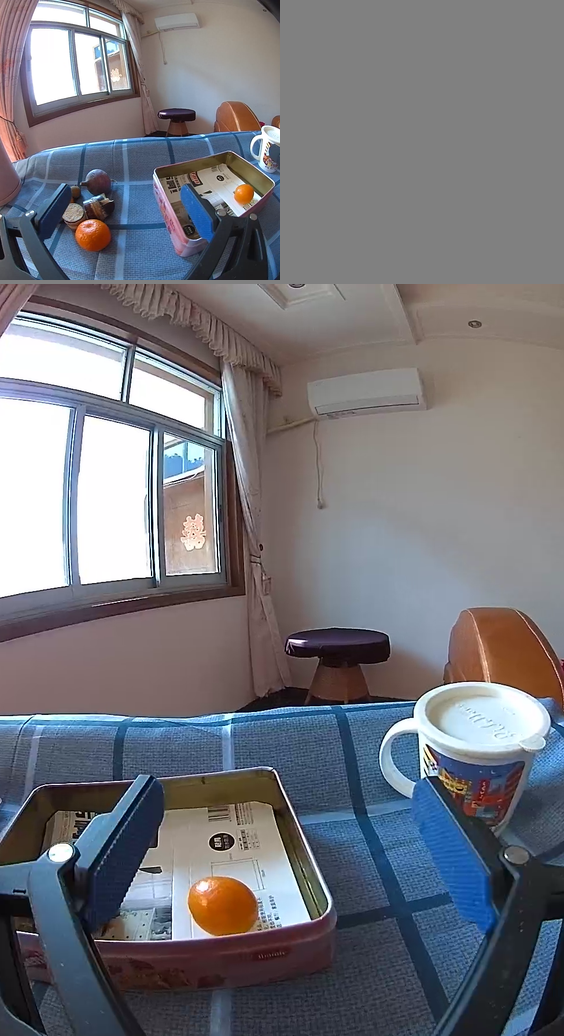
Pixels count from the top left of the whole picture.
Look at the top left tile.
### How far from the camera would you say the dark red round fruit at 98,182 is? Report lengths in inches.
Around 8.5 inches

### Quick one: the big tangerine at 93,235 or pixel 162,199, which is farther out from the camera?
Pixel 162,199

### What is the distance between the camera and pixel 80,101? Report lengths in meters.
Around 1.269 meters

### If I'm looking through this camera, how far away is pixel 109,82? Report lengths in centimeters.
Around 164.1 centimeters

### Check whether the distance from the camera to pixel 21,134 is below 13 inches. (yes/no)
No

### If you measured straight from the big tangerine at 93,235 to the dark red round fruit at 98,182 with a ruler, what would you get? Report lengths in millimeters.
Around 107 millimeters

